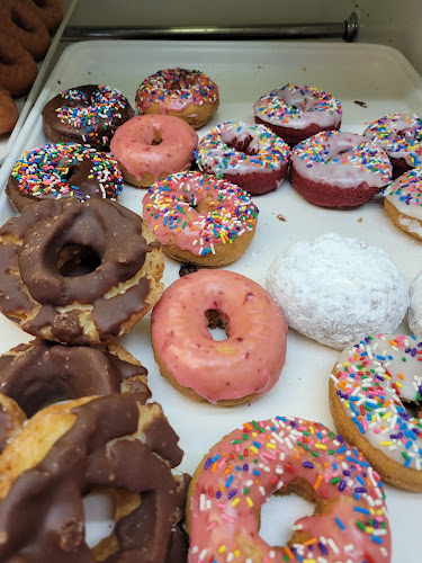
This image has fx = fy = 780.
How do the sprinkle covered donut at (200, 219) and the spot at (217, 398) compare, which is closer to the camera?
the spot at (217, 398)
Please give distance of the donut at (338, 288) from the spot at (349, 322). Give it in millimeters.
22mm
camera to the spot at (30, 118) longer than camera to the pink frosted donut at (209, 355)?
yes
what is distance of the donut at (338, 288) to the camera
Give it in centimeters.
49.1cm
